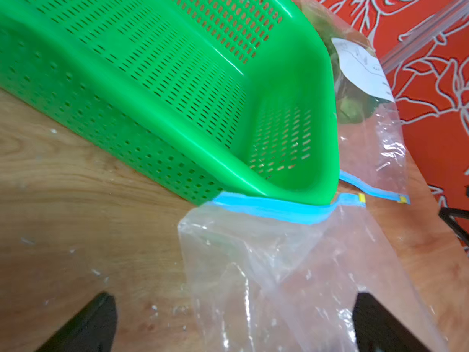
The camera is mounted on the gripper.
Which way is the white label at (x=360, y=67), left or right of the gripper jaws? Compared with the jaws, the white label at (x=360, y=67) is off to the right.
What is the lateral distance, with direction, from the gripper tips to the blue zip strip at (x=378, y=193) in centimeters? The left/right gap between the gripper fingers and the blue zip strip at (x=378, y=193) measures 22.7 cm to the right.
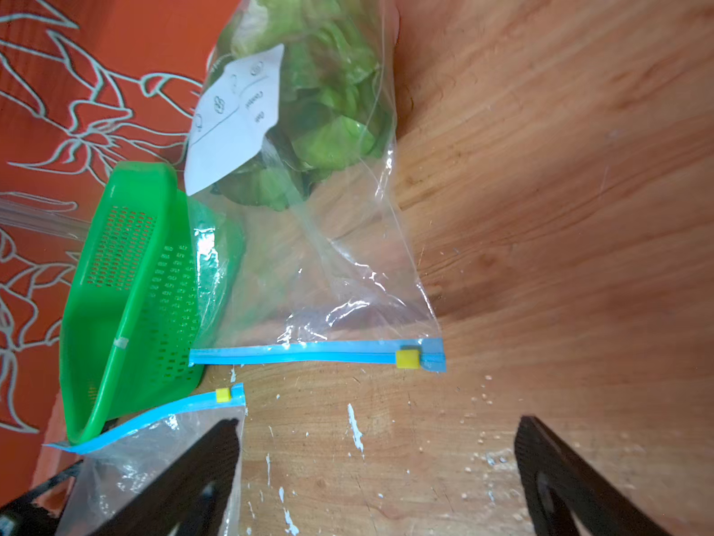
Which way is the white label at (x=237, y=107), left or right of the gripper jaws? Compared with the jaws, the white label at (x=237, y=107) is off to the left.
